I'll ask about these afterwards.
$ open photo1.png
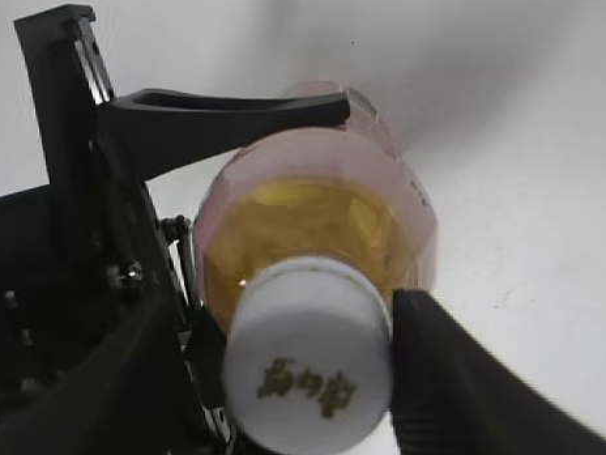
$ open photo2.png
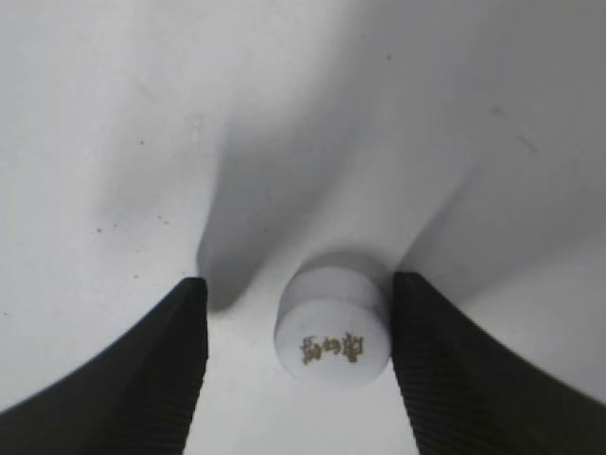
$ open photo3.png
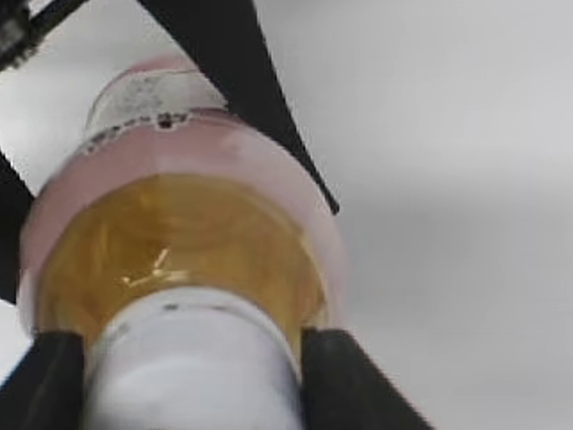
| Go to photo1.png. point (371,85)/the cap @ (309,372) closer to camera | the cap @ (309,372) |
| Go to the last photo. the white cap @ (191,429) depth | 103 millimeters |
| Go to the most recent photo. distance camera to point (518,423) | 333 millimeters |
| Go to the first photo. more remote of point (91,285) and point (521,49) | point (521,49) |
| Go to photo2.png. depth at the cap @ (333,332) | 108 millimeters |
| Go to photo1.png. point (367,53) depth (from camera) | 311 millimeters |
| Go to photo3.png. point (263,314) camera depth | 117 millimeters |
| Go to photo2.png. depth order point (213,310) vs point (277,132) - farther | point (213,310) |
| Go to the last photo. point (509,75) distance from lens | 347 millimeters |
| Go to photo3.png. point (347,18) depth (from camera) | 342 millimeters |
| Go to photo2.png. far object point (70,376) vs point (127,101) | point (127,101) |
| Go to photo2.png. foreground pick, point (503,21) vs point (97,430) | point (97,430) |
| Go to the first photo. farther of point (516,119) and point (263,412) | point (516,119) |
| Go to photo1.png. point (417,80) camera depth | 305 millimeters |
